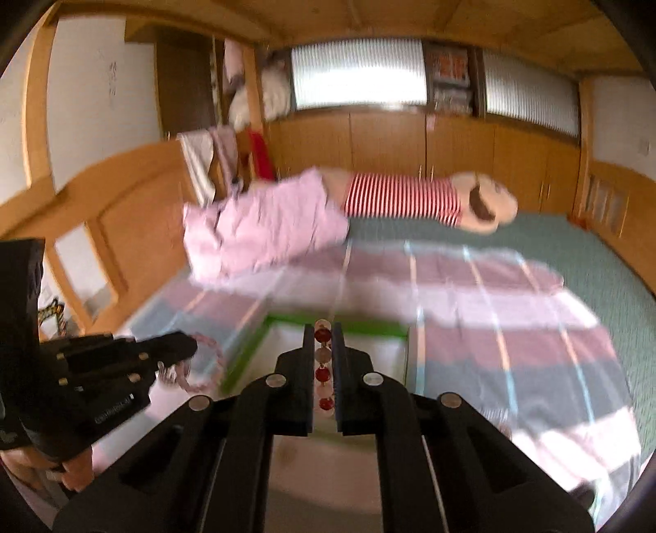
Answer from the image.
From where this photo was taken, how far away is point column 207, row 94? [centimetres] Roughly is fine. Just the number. 202
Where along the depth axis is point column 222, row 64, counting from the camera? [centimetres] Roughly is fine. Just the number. 102
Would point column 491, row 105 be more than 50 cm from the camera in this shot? yes
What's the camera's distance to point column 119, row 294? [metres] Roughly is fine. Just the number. 0.53
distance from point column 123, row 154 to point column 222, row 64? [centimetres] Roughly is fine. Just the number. 104
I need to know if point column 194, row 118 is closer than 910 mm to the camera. no
